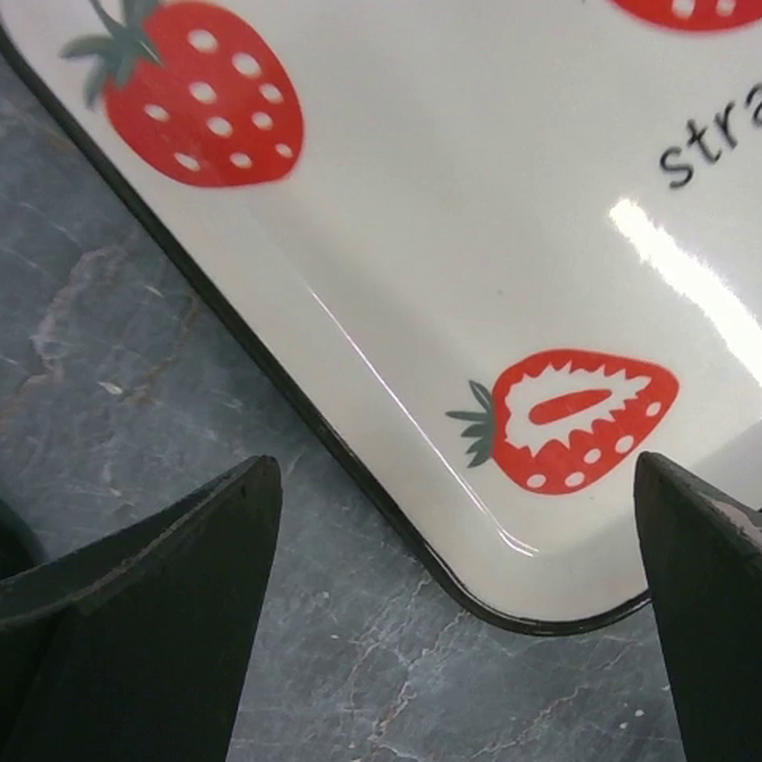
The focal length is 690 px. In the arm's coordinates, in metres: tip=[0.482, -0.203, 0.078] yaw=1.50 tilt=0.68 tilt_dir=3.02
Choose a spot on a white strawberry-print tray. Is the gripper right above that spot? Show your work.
White strawberry-print tray: pixel (594, 230)
Going straight down, the gripper lands at: (448, 405)
Offset right in the image ≈ 0.042 m
Offset up in the image ≈ 0.051 m
Image right, in the arm's axes = (cos(yaw), sin(yaw)) = (cos(1.50), sin(1.50)) = (0.071, 0.997)
Image up, in the arm's axes = (-sin(yaw), cos(yaw)) = (-0.997, 0.071)
Move = offset right · image right + offset up · image up = 0.042 · (0.071, 0.997) + 0.051 · (-0.997, 0.071) = (-0.048, 0.045) m
New position = tip + move = (0.482, -0.203) + (-0.048, 0.045) = (0.434, -0.158) m
Distance to move = √((-0.048)² + 0.045²) = 0.066 m
Lined up (within 0.02 m)? 0.066 ≥ 0.02, so no
